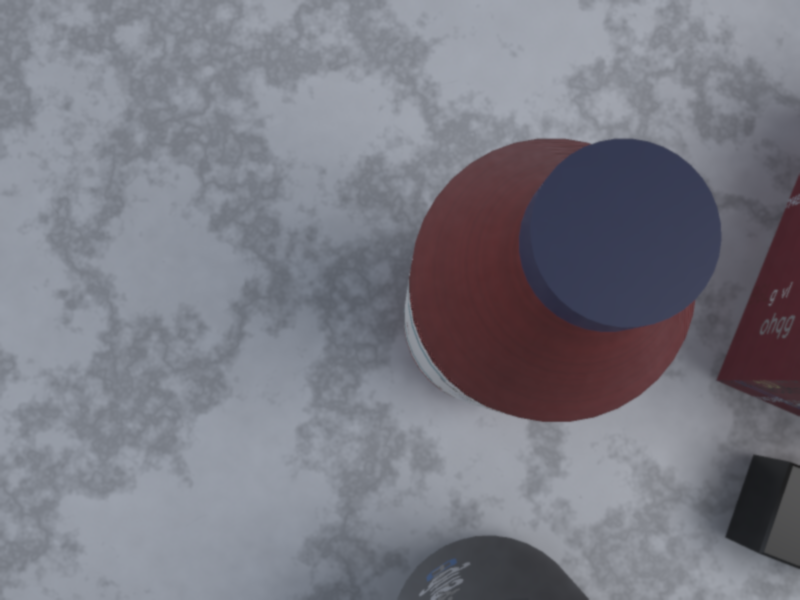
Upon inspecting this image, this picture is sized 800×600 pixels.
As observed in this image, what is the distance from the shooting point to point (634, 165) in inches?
5.48

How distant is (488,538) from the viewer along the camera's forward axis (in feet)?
1.068

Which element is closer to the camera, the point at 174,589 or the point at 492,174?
the point at 492,174

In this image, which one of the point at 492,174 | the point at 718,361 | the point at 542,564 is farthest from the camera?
the point at 718,361

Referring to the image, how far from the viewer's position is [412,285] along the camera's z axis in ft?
0.655

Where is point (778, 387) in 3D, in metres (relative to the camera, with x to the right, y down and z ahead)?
(0.128, 0.030, 0.298)

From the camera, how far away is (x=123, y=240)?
346mm

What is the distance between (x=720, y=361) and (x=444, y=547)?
128 millimetres

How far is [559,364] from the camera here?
0.173 metres

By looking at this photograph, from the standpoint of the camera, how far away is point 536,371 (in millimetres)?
178

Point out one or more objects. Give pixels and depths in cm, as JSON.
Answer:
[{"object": "bottle", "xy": [579, 258], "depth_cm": 13.8}]

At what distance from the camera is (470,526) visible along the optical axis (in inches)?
13.25

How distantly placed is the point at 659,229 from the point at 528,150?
0.198 feet

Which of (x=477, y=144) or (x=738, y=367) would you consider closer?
(x=738, y=367)

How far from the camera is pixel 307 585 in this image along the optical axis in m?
0.334

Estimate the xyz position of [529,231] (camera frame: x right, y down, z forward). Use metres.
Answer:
(0.020, -0.011, 0.139)

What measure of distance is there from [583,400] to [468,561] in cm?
12.3
